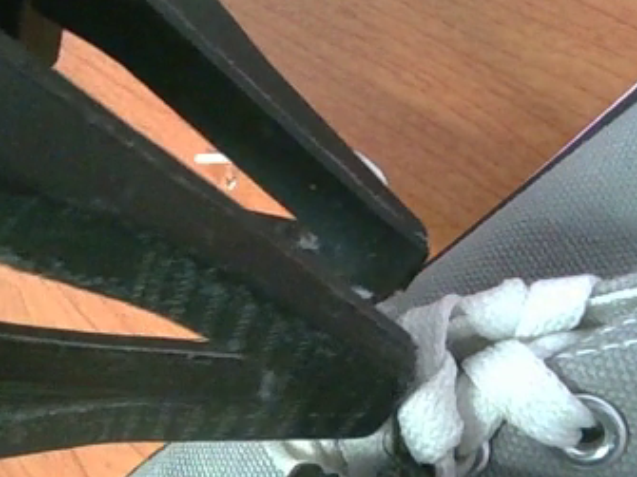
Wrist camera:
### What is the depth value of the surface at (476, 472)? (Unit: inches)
roughly 3.4 in

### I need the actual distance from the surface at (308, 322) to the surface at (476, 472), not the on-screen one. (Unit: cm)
roughly 2.9 cm

